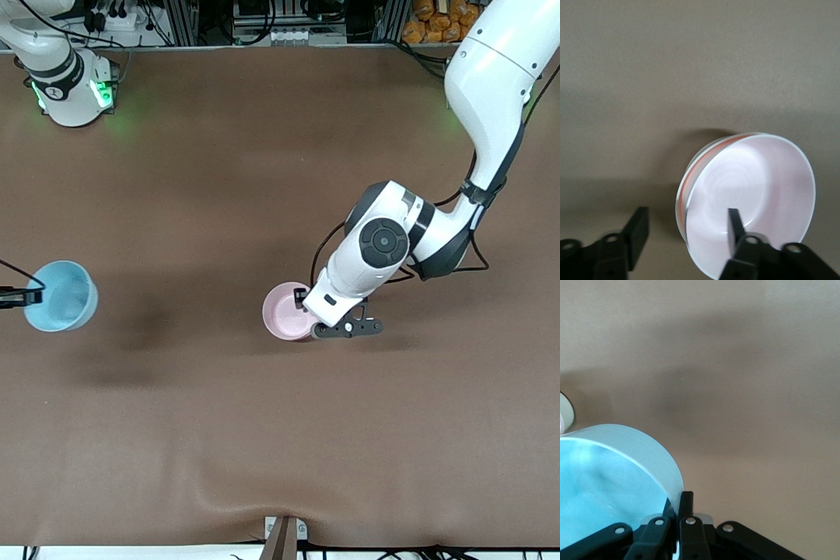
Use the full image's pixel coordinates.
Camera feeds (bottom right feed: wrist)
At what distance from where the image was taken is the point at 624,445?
0.129m

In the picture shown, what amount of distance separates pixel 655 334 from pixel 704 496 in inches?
13.81

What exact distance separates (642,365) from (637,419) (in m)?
0.118

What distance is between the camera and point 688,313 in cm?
34.6

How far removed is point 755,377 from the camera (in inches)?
14.14

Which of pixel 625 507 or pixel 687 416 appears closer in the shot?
pixel 625 507

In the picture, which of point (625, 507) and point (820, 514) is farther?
point (820, 514)

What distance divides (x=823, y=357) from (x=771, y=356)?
0.232ft

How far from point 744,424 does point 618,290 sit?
0.306 metres

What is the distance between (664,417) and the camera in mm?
447

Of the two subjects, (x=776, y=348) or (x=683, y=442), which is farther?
(x=683, y=442)

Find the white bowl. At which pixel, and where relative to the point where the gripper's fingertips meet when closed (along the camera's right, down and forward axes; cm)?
(561, 407), offset (-27.9, -8.7, 30.5)

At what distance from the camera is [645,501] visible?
190 millimetres

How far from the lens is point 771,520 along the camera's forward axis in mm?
477

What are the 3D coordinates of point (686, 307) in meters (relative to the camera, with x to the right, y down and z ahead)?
(-0.021, -0.171, 0.343)

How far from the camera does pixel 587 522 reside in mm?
176

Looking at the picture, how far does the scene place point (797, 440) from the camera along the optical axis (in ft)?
1.256

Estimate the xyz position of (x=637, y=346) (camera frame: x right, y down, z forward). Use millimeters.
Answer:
(-111, -130, 396)
